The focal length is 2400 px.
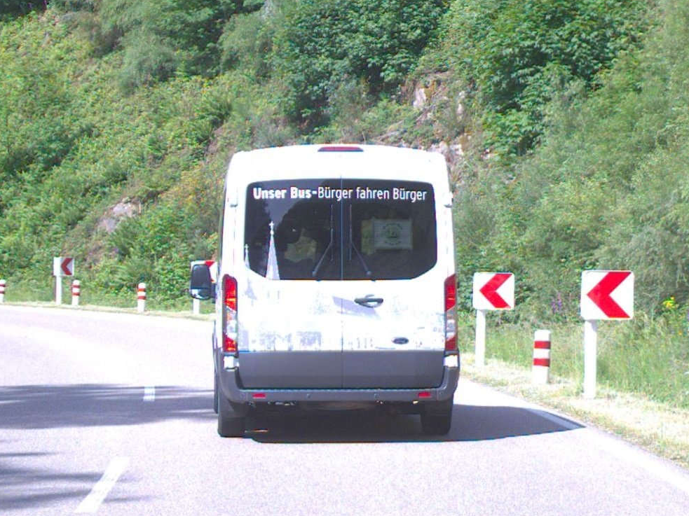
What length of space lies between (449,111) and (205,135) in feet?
46.8

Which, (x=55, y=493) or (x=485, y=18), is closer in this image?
(x=55, y=493)

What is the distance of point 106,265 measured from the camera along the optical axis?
253ft

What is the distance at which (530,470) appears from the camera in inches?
678

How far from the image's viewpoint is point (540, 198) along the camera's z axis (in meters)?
48.2

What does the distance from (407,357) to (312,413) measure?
134 centimetres

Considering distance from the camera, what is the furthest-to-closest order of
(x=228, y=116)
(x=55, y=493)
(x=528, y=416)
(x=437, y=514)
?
(x=228, y=116)
(x=528, y=416)
(x=55, y=493)
(x=437, y=514)

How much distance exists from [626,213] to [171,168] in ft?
137

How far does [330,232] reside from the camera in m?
19.2

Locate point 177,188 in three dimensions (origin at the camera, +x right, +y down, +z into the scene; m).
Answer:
(-5.40, -2.24, 77.91)

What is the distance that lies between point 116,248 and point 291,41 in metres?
8.90

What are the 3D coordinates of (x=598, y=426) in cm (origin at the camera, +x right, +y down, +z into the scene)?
(229, 151, 2156)

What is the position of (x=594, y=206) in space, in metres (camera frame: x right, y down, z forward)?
(4.46, -0.92, 42.81)

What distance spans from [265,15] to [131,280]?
37.5ft

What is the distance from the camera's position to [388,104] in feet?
233

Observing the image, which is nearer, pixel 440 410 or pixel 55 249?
pixel 440 410

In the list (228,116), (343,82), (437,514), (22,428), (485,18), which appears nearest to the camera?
(437,514)

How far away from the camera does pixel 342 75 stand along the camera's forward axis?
236 feet

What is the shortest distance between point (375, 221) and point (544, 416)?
4824 millimetres

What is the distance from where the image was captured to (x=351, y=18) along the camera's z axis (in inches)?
2819

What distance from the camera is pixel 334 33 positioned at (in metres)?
72.0

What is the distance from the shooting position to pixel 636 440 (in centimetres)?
2002

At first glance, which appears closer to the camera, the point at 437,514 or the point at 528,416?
the point at 437,514
